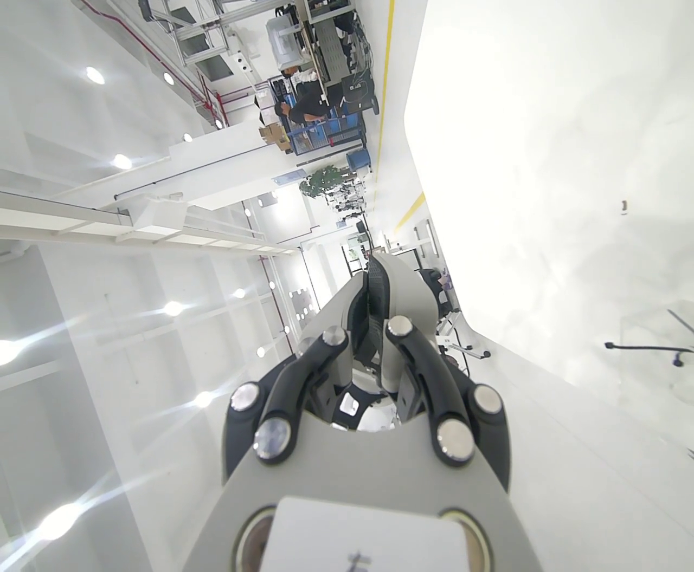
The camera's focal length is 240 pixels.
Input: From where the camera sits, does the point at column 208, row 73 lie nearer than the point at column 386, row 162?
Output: No.
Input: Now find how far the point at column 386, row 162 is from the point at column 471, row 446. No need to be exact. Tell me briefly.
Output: Looks like 4.5 m.
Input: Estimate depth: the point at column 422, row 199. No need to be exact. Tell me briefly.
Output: Its depth is about 2.9 m.
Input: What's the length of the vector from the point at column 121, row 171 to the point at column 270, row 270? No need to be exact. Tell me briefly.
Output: Around 3.9 m.
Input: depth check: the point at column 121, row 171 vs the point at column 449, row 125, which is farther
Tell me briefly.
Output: The point at column 121, row 171 is farther.
